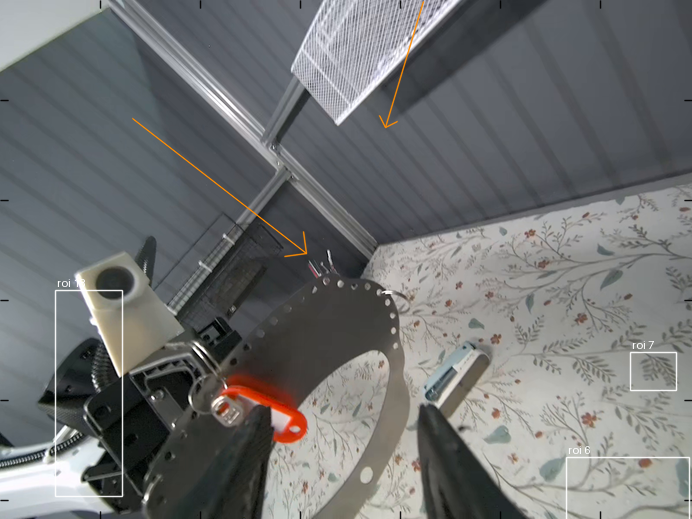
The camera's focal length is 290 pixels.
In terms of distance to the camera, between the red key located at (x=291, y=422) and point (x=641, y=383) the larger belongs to point (x=641, y=383).
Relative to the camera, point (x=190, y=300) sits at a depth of 73.1 cm.
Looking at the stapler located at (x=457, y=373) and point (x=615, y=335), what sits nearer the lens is point (x=615, y=335).
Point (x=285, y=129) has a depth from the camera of 79.5 cm.
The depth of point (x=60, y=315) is 62.4 cm.
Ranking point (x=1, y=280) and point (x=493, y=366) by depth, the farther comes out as point (x=1, y=280).
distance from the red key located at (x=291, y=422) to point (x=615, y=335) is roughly 37.2 cm
